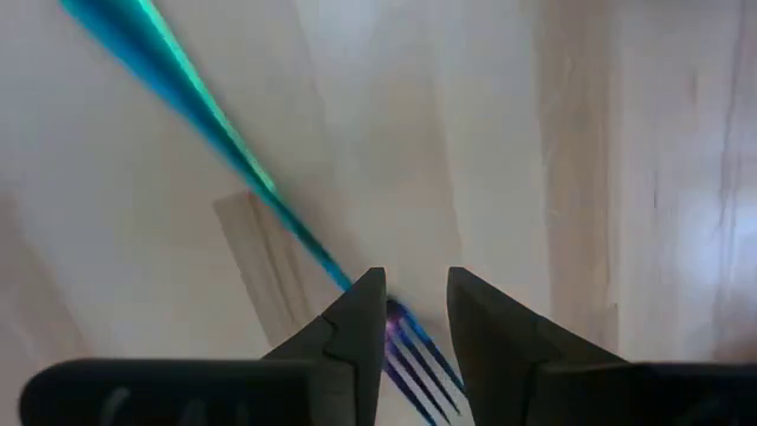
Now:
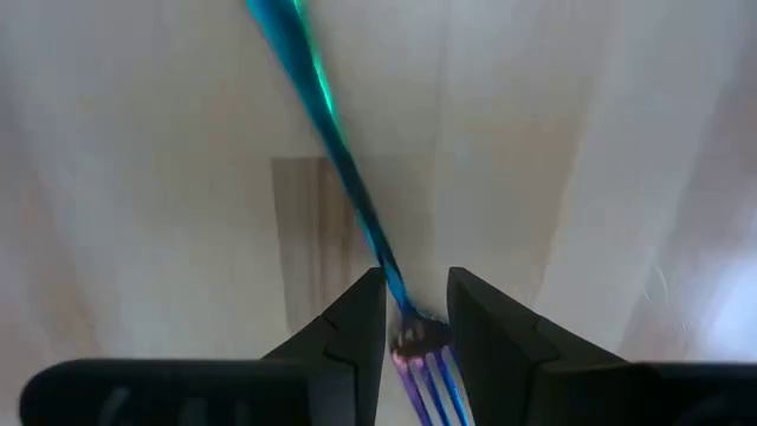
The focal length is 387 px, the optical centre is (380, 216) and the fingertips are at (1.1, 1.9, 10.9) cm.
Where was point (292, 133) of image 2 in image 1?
[216, 175]
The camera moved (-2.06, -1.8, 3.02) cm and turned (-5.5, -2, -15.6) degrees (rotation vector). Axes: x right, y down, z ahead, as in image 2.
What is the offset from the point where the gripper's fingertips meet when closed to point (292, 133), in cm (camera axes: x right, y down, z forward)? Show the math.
Same point in image 1: (216, 175)
Lens distortion: small
Corrected for the turn = (216, 175) rotated by (5.5, 2, 15.6) degrees = (251, 97)
Disparity in x = 251 - 292 = -41 px
Pixels from centre = 251 - 380 = -129 px
Depth = (focal length * move right - pixels from centre * move ahead) / disparity = (387 * (-2.06) - (-129) * 3.02) / (-41) = (-797.22 - (-389.58)) / (-41) = -407.64 / (-41) = 9.9 cm
Right of the camera = (x - centre x) * depth / focal length = (292 - 380) * 9.9 / 387 = -2.3 cm
Down from the camera = (y - centre y) * depth / focal length = (133 - 216) * 9.9 / 387 = -2.1 cm
From the fingertips = (right, down, depth) - fingertips = (-2.3, -2.1, 9.9) - (1.1, 1.9, 10.9) = (-3.4, -4.0, -1.0) cm
Between the fingers? no
